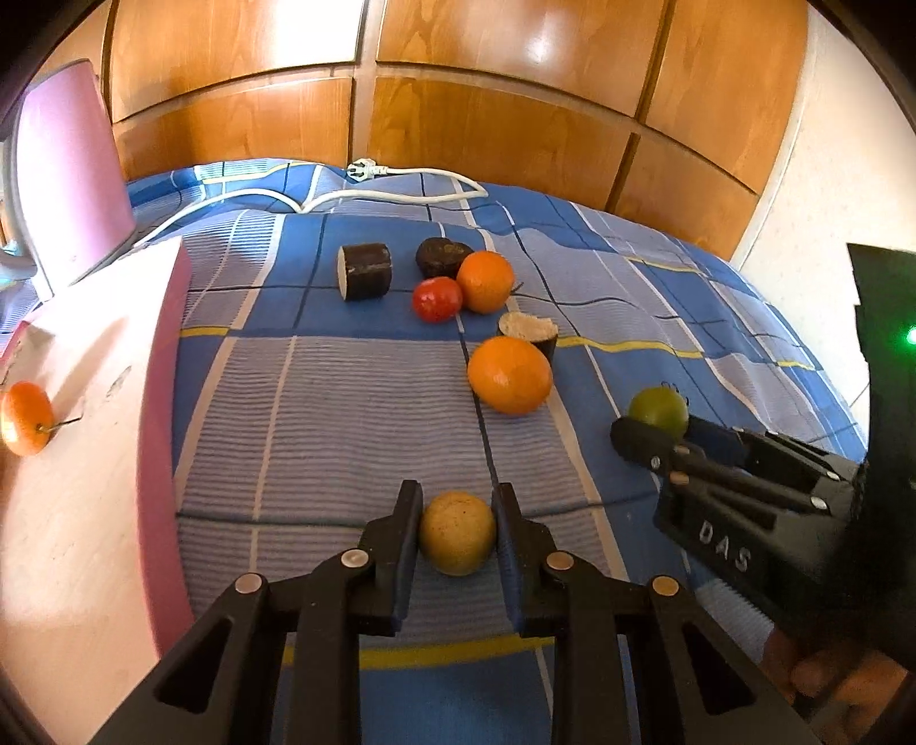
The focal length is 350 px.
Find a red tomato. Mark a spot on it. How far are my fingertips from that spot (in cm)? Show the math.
Where the fingertips would meet: at (453, 491), depth ≈ 13.1 cm
Red tomato: at (437, 300), depth ≈ 18.6 cm
Ahead = object depth − fingertip depth = 18.6 − 13.1 = 5.5 cm
Right of the fingertips ≈ -0.9 cm
Down from the fingertips ≈ -8.9 cm
Straight-line distance = √(ahead² + right² + down²) = √(5.5² + (-0.9)² + (-8.9)²) = 10.5 cm
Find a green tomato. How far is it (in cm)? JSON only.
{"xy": [659, 407], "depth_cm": 14.5}
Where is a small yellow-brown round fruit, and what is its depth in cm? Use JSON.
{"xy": [457, 536], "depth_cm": 9.7}
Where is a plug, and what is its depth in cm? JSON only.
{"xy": [362, 170], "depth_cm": 35.0}
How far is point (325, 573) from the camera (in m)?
0.070
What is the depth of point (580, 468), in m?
0.145
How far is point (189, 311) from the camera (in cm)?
16.8
